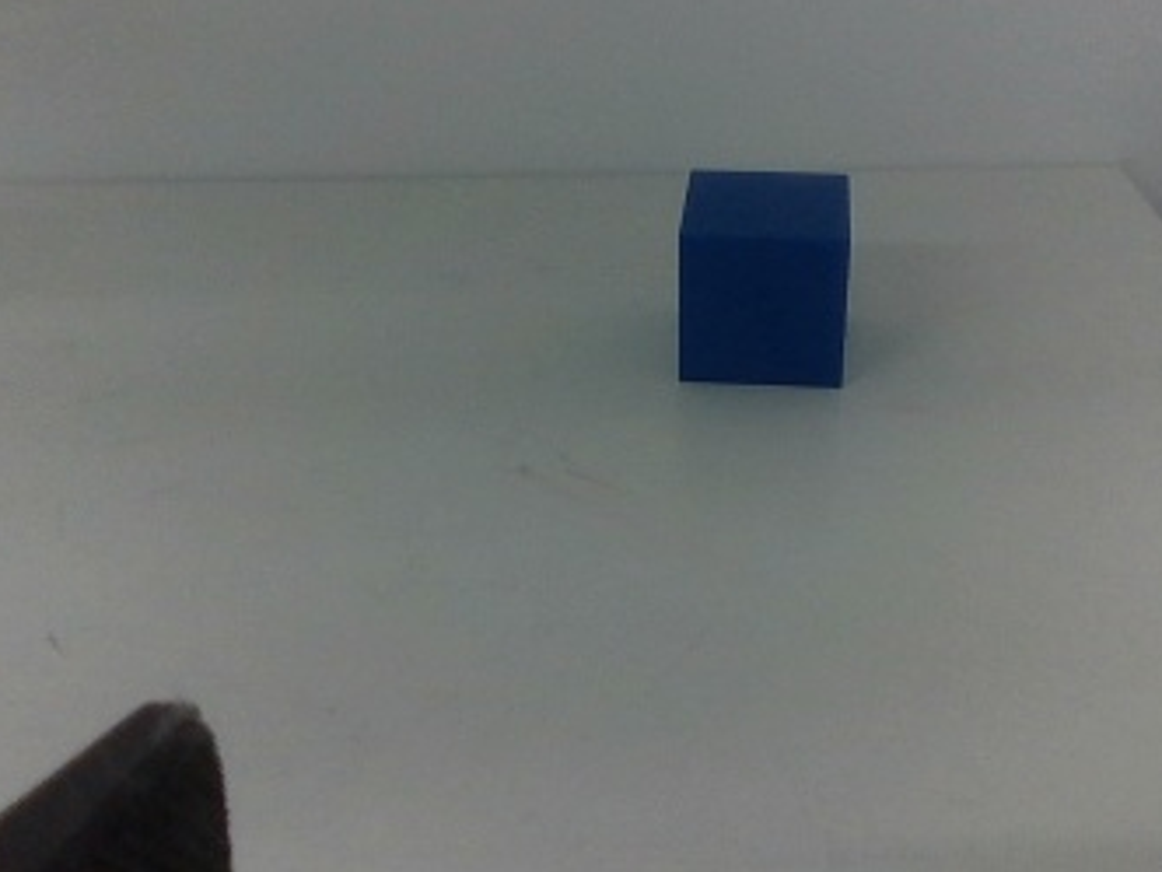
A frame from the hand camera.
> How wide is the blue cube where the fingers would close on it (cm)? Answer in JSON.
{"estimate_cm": 4.9}
